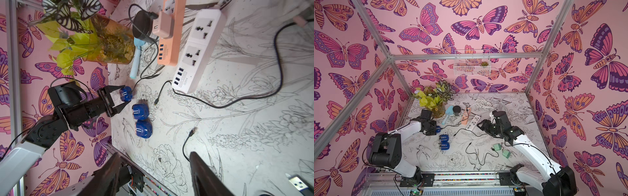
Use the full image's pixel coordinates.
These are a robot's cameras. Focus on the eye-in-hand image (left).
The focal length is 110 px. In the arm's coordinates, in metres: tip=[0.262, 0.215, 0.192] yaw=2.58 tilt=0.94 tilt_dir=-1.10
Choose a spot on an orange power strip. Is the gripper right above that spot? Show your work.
Orange power strip: pixel (170, 42)
Where the gripper would land: (226, 121)
Gap right in the image: about -0.118 m
Gap up in the image: about 0.167 m
Image right, in the arm's axes = (cos(yaw), sin(yaw)) = (cos(2.58), sin(2.58)) = (-0.846, 0.533)
Image up, in the arm's axes = (-sin(yaw), cos(yaw)) = (-0.533, -0.846)
Move = gap right * image right + gap up * image up = -0.118 * (-0.846, 0.533) + 0.167 * (-0.533, -0.846) = (0.011, -0.204) m
Target = tip + move = (0.262, 0.215) + (0.011, -0.204) = (0.273, 0.011) m
Distance to move = sqrt(0.011^2 + (-0.204)^2) = 0.204 m
Lined up (within 0.02 m)? 0.204 >= 0.02, so no
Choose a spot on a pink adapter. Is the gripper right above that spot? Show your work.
Pink adapter: pixel (163, 25)
Where the gripper would land: (226, 121)
Gap right in the image: about -0.105 m
Gap up in the image: about 0.187 m
Image right, in the arm's axes = (cos(yaw), sin(yaw)) = (cos(2.58), sin(2.58)) = (-0.846, 0.533)
Image up, in the arm's axes = (-sin(yaw), cos(yaw)) = (-0.533, -0.846)
Move = gap right * image right + gap up * image up = -0.105 * (-0.846, 0.533) + 0.187 * (-0.533, -0.846) = (-0.011, -0.214) m
Target = tip + move = (0.262, 0.215) + (-0.011, -0.214) = (0.251, 0.001) m
Distance to move = sqrt((-0.011)^2 + (-0.214)^2) = 0.214 m
Lined up (within 0.02 m)? 0.214 >= 0.02, so no
